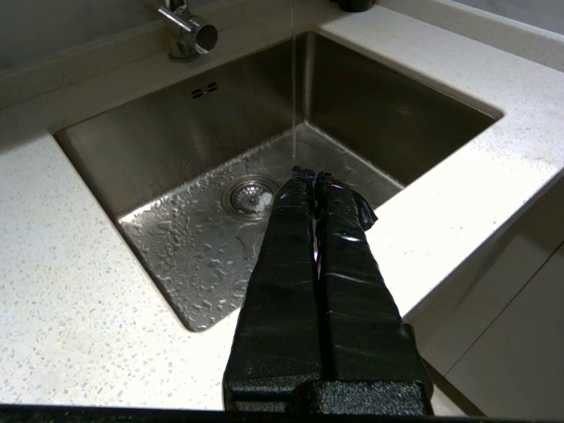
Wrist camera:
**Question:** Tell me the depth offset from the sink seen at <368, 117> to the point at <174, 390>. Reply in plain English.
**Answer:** I'd say -43.8 cm.

